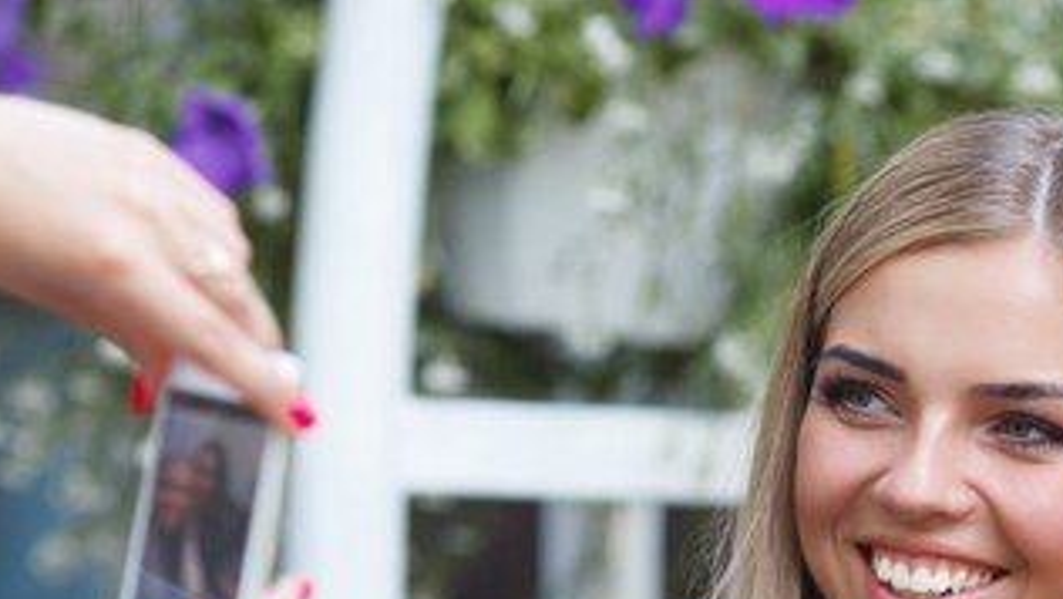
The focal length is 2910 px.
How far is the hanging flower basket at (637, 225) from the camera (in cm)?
245.7
